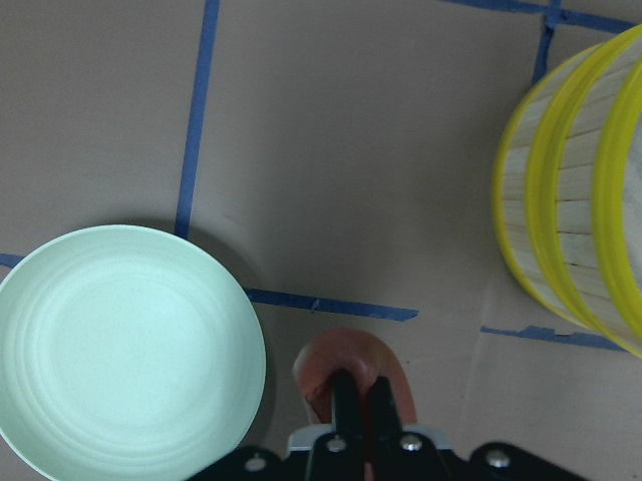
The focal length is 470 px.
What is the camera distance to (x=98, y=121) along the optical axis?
0.337 metres

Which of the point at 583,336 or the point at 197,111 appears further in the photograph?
the point at 583,336

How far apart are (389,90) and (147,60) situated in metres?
0.176

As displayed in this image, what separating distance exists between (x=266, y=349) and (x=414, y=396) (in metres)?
0.124

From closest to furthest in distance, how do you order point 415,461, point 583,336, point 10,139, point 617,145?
point 415,461 → point 617,145 → point 10,139 → point 583,336

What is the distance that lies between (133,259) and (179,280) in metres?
0.036

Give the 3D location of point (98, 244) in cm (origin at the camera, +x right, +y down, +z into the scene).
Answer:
(-16.0, 0.1, 33.2)

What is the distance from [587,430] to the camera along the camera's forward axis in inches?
15.00

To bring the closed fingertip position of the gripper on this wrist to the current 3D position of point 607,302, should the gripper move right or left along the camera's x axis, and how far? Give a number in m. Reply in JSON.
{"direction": "right", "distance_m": 0.138}

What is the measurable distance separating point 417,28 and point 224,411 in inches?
12.54

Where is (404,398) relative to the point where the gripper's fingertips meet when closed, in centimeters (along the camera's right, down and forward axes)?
(1.7, -0.1, 0.8)

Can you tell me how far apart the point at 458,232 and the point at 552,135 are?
105 mm

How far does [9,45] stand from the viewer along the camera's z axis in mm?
328

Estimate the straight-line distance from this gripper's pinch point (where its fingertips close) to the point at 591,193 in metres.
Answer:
0.167

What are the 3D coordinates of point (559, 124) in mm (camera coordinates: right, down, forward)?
(136, -68, 269)

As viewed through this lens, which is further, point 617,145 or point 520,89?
point 520,89

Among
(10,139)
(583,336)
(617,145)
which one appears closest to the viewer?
(617,145)

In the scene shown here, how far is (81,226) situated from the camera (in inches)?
13.54

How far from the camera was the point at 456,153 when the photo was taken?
0.351 m

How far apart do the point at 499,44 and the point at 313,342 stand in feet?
0.923

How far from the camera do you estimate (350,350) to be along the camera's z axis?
6.64 inches

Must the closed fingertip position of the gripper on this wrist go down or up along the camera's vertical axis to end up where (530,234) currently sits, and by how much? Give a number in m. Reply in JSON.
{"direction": "up", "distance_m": 0.062}

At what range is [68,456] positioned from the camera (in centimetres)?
34.6

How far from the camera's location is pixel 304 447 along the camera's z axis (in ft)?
0.398

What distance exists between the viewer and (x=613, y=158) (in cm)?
22.7

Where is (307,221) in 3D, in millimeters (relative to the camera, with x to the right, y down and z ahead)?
(-12, -15, 351)

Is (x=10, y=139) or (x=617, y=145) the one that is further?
(x=10, y=139)
